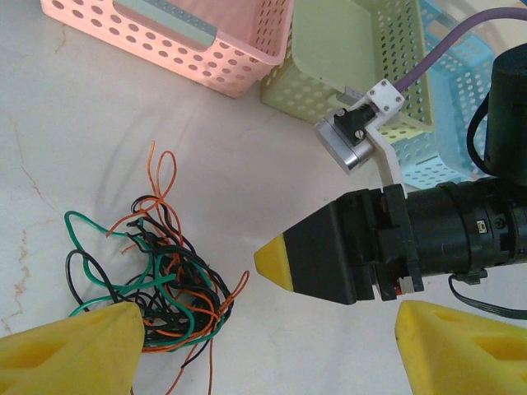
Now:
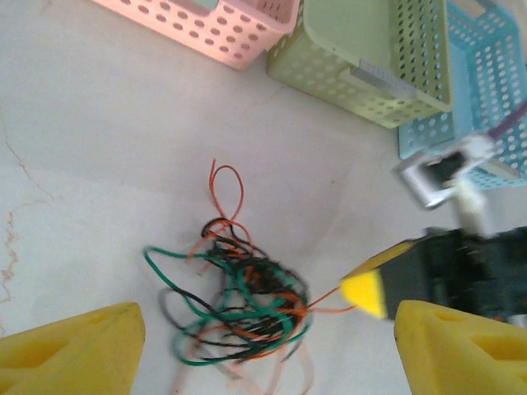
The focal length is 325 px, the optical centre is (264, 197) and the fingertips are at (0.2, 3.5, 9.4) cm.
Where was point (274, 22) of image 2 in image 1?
[265, 55]
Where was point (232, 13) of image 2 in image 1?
[227, 48]
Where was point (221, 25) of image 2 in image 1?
[217, 59]
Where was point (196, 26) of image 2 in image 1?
[195, 60]
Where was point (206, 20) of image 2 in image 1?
[204, 54]
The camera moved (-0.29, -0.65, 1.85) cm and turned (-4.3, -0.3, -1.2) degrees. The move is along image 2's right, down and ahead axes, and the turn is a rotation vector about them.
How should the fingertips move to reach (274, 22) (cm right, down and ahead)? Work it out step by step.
Same point in image 1: (265, 55)
Lens distortion: small
With the camera's turn undone = (265, 55) rotated by (4.3, 0.3, 1.2) degrees = (270, 25)
Disparity in x = 270 - 274 = -4 px, too small to triangulate
Depth ≈ 25.5 cm
Right of the camera = (x - centre x) × depth / focal length = (274 - 264) × 25.5 / 325 = 0.8 cm
Down from the camera = (y - centre y) × depth / focal length = (22 - 197) × 25.5 / 325 = -13.7 cm
Offset = (right, down, depth) - fingertips = (0.8, -13.7, 25.5) - (0.2, 3.5, 9.4) = (0.6, -17.2, 16.1) cm
Between the fingers? no
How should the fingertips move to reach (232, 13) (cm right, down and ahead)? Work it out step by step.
Same point in image 1: (227, 48)
Lens distortion: small
With the camera's turn undone = (227, 48) rotated by (4.3, 0.3, 1.2) degrees = (231, 17)
Disparity in y = 17 - 13 = 4 px, too small to triangulate
Depth ≈ 25.1 cm
Right of the camera = (x - centre x) × depth / focal length = (232 - 264) × 25.1 / 325 = -2.5 cm
Down from the camera = (y - centre y) × depth / focal length = (13 - 197) × 25.1 / 325 = -14.2 cm
Offset = (right, down, depth) - fingertips = (-2.5, -14.2, 25.1) - (0.2, 3.5, 9.4) = (-2.7, -17.7, 15.7) cm
Between the fingers? no
